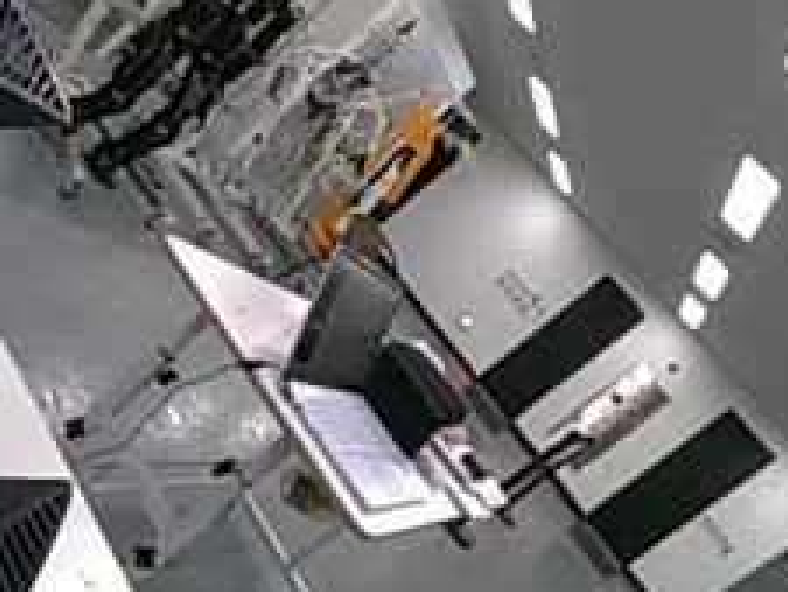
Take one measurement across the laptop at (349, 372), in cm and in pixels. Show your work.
Physical span ≈ 38.3 cm
Opposite edges: (334, 262), (369, 508)
Apparent span = √((369 - 334)² + (508 - 262)²) = 248 px
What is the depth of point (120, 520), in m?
1.92
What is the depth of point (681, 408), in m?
7.64
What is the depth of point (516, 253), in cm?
766.0
